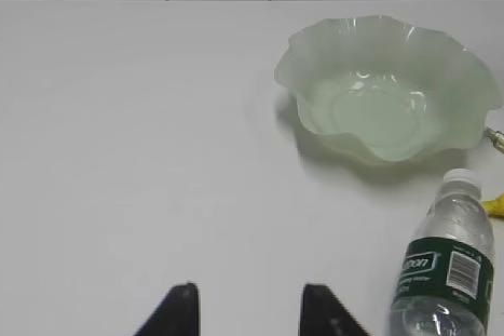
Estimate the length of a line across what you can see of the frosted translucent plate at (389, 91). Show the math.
Actual size ≈ 19.4 cm
Edge pixels: (293, 96), (494, 81)
Apparent size = sqrt((494 - 293)^2 + (96 - 81)^2) = 202 px
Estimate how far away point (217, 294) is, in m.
0.397
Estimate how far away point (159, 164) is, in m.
0.488
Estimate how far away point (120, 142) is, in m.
0.508
